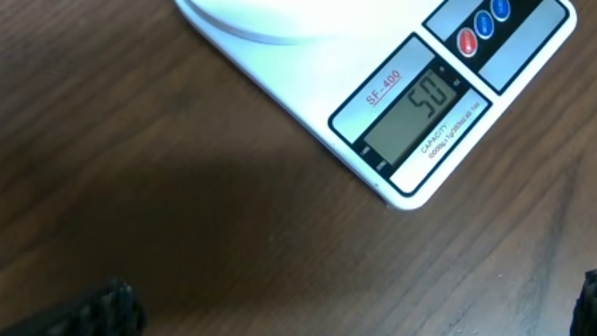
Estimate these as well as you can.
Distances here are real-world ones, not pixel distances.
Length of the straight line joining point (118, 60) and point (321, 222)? ~14.3 cm
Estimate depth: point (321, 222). ~23.5 cm
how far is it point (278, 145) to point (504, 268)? ~13.0 cm
